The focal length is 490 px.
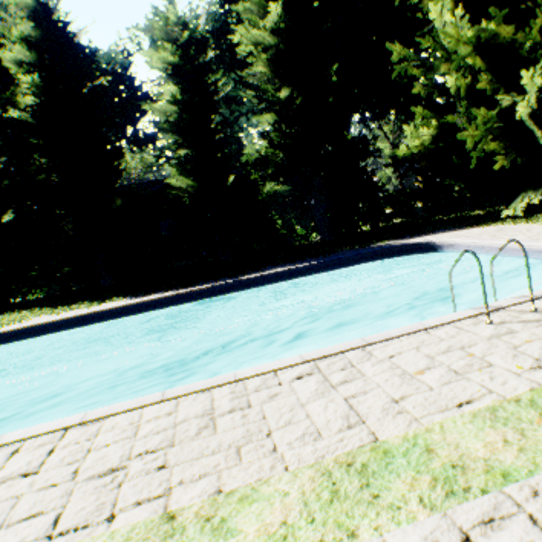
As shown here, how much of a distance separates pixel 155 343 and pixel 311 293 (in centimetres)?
507

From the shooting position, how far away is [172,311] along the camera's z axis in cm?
1577

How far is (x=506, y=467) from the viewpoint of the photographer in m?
2.96

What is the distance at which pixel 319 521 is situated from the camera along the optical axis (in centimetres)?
298

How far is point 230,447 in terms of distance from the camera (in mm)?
4262

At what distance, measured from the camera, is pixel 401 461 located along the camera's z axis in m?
3.36

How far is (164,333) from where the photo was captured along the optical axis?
51.8 ft

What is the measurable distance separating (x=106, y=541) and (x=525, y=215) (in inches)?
714

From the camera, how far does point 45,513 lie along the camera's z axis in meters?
3.98

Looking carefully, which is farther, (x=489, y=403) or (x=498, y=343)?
(x=498, y=343)

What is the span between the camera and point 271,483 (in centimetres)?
355

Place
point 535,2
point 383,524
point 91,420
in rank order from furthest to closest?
point 535,2
point 91,420
point 383,524

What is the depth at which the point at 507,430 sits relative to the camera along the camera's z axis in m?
3.37

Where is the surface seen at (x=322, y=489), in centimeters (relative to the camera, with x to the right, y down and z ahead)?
(36, 146, 330)

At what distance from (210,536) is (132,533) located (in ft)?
1.94

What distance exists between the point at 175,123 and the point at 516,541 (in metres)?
22.5

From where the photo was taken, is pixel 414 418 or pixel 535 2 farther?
pixel 535 2

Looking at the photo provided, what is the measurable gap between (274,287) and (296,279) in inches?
29.2

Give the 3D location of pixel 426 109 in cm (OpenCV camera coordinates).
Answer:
(680, -703, 2036)

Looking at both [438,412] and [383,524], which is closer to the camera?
[383,524]

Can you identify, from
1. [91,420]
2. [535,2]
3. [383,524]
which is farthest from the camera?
[535,2]

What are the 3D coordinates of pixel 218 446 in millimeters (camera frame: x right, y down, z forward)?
(-417, 1498, 4352)

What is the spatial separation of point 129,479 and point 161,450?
0.43 metres
